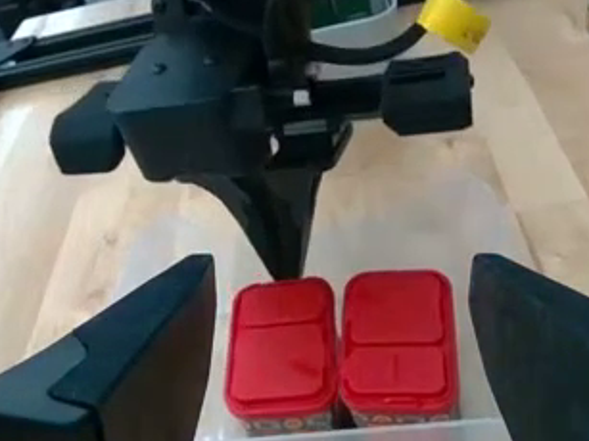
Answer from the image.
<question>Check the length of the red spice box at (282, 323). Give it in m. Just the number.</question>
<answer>0.066</answer>
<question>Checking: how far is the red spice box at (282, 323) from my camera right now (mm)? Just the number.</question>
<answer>275</answer>
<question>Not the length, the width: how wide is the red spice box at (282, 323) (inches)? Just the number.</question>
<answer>1.8</answer>
